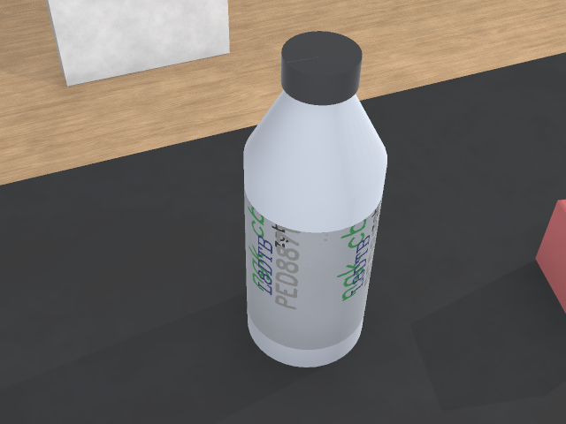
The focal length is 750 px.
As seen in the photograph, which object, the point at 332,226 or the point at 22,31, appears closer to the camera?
the point at 332,226

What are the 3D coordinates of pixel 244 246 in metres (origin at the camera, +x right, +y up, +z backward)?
(-0.022, -0.019, -0.428)

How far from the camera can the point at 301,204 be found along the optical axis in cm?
29.3

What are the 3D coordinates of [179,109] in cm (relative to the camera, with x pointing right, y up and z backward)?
(-21.2, 21.0, -154.4)

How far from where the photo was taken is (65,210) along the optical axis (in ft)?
1.462

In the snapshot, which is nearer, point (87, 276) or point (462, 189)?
point (87, 276)

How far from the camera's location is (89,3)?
4.871 ft

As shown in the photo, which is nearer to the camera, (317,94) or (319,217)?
(317,94)

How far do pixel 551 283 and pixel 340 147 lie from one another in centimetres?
18.5

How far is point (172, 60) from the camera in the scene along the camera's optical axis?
1645 mm

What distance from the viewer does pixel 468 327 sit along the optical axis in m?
0.391

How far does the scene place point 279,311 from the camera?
0.345 meters

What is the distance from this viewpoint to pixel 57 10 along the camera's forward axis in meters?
1.468

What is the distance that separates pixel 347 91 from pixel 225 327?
6.35 inches

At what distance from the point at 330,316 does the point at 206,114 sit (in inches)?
48.38

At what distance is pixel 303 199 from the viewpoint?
0.292m
